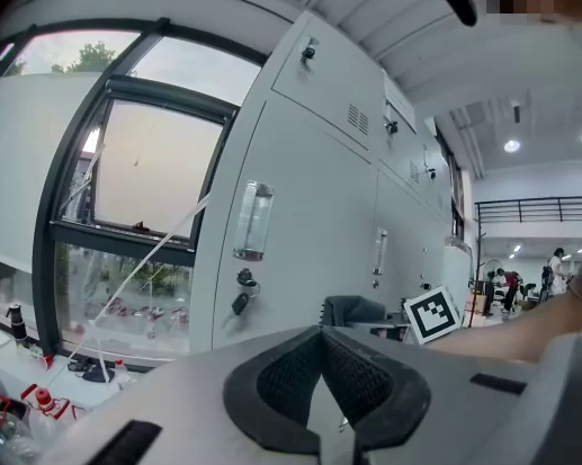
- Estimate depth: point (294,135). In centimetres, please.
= 27
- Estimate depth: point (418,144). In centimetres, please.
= 51
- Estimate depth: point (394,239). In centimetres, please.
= 39
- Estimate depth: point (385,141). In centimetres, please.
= 40
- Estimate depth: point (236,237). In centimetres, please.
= 23
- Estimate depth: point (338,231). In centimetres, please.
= 30
